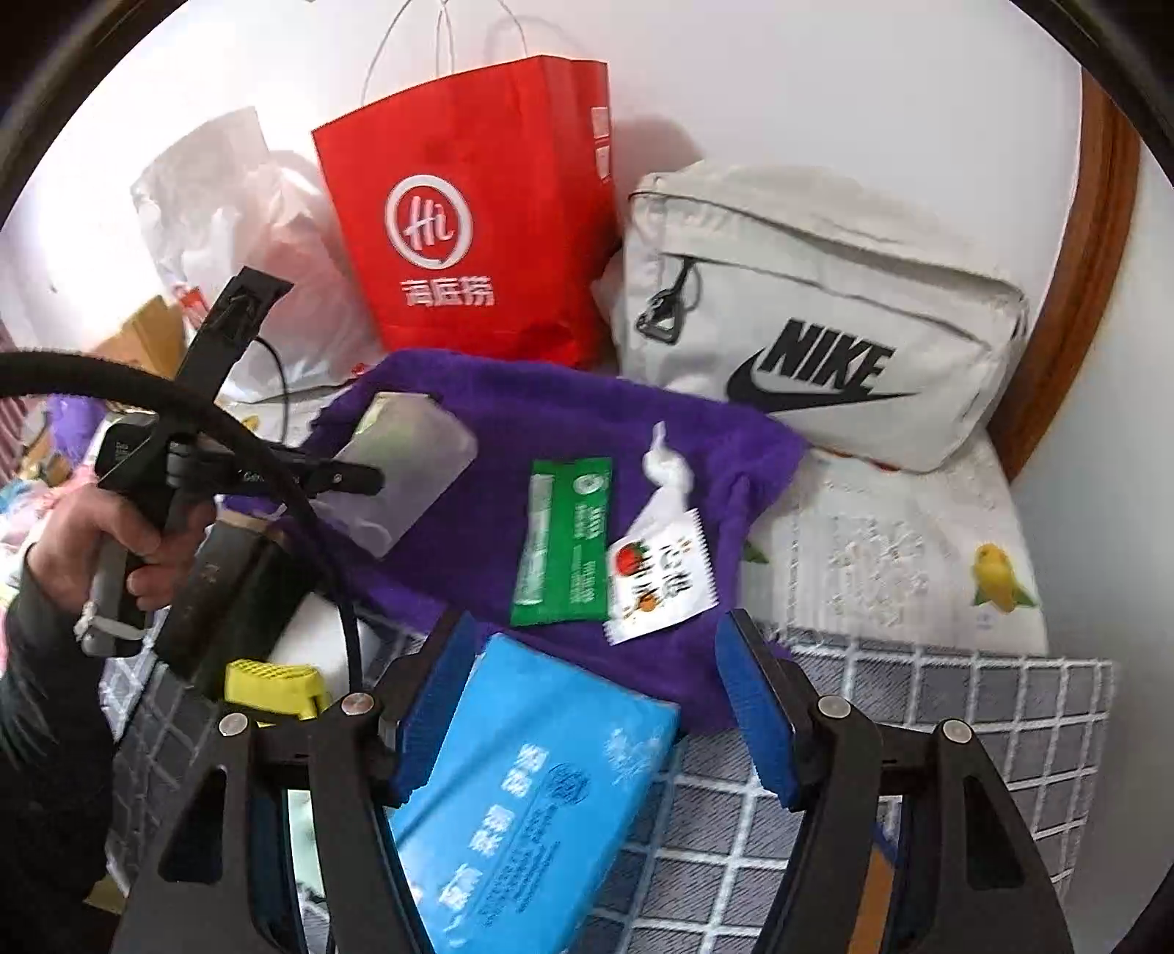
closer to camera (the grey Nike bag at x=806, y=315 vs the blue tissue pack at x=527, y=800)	the blue tissue pack
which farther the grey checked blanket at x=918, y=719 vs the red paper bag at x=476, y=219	the red paper bag
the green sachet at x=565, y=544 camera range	10.8in
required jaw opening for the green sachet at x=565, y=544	2.0in
